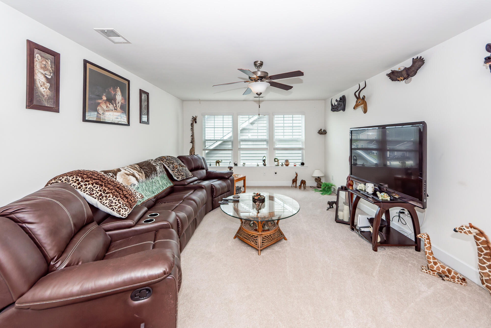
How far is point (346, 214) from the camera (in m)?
2.82
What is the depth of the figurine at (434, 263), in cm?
166.0
